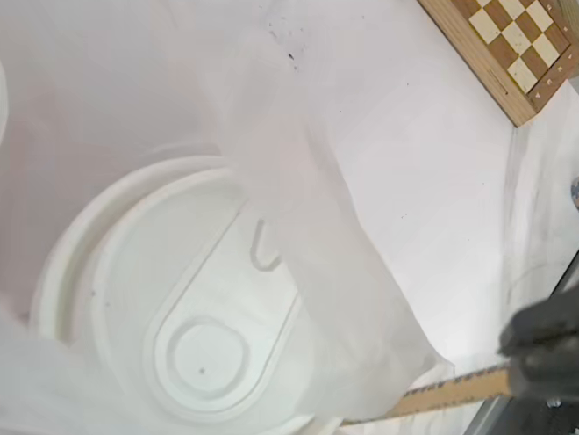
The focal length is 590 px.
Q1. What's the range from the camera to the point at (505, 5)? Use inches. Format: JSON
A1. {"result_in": 19.7}

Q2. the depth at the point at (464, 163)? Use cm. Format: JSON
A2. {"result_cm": 45.8}

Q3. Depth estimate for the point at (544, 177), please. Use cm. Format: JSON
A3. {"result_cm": 49.0}

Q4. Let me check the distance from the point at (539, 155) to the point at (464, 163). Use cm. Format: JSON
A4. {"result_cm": 9.3}

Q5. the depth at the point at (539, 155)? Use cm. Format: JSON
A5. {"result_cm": 49.7}

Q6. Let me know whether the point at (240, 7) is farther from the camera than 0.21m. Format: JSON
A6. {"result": true}

